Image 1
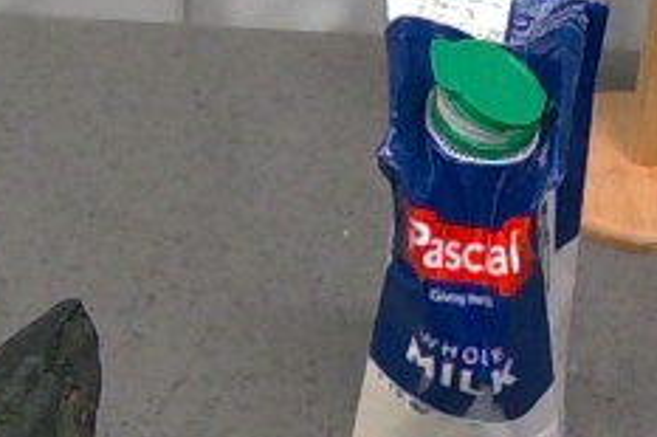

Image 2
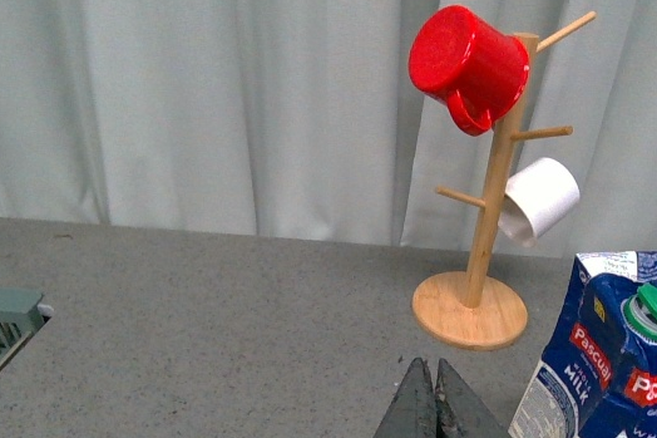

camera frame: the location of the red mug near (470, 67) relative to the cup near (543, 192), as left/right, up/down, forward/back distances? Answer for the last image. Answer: 94 mm to the left; 67 mm up; 126 mm back.
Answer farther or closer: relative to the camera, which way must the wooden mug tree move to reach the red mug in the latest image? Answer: Closer.
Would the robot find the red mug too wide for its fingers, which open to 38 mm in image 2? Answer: Yes.
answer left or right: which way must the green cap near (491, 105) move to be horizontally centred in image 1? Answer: Left.
